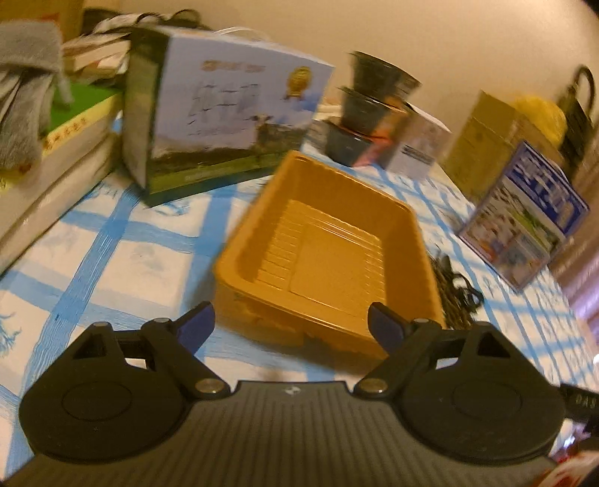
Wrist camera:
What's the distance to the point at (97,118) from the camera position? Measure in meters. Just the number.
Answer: 0.251
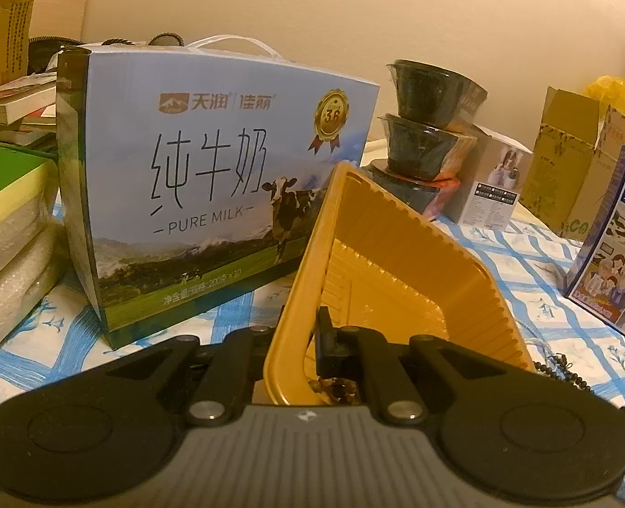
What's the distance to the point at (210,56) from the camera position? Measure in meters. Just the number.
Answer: 0.162
